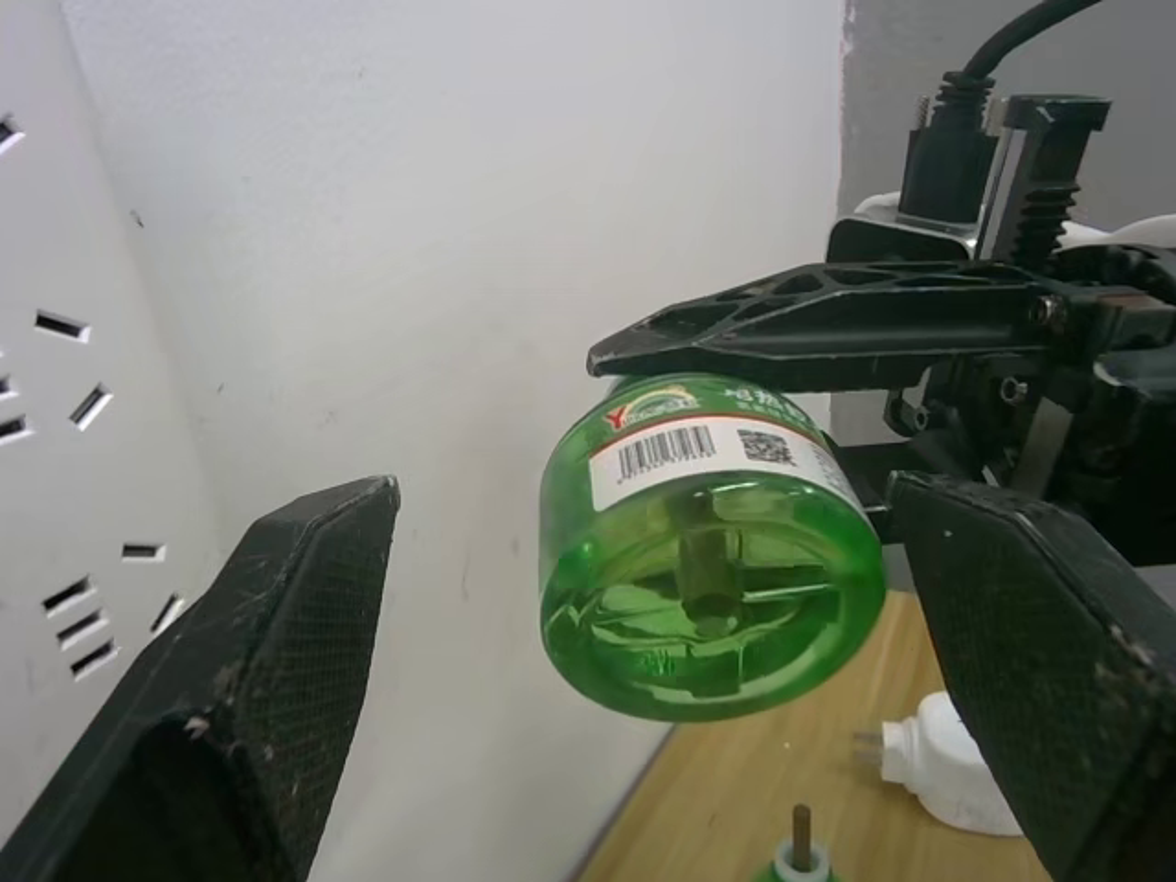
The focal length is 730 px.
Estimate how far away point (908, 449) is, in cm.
15.3
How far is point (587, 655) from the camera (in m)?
0.107
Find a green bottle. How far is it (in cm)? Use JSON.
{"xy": [712, 577], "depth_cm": 10.2}
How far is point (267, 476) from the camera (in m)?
0.185
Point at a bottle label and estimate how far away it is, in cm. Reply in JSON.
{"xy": [684, 445], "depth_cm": 10.1}
